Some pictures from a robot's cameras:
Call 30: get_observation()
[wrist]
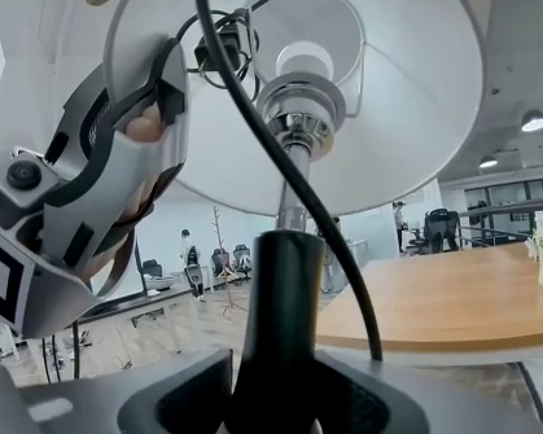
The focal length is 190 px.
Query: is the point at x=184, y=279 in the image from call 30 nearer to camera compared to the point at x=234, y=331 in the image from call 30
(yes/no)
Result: No.
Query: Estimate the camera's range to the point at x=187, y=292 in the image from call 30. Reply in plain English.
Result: About 4.4 feet.
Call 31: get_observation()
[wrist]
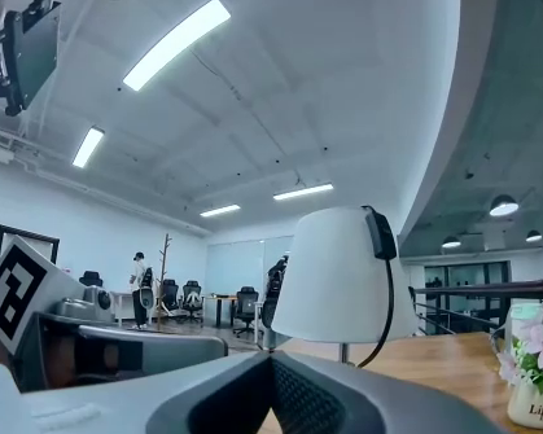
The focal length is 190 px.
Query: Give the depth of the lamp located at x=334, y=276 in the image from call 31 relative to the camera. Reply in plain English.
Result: Roughly 0.7 feet.
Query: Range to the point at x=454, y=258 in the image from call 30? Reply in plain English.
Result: It's 2.6 feet away.
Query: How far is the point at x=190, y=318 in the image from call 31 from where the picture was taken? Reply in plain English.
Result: 14.8 feet.
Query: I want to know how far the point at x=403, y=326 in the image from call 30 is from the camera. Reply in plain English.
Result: Roughly 1.1 feet from the viewpoint.
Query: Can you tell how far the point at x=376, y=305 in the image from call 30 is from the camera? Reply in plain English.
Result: 1.6 feet or so.
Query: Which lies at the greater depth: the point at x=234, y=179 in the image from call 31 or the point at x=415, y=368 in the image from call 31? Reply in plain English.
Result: Looks like the point at x=234, y=179 in the image from call 31.
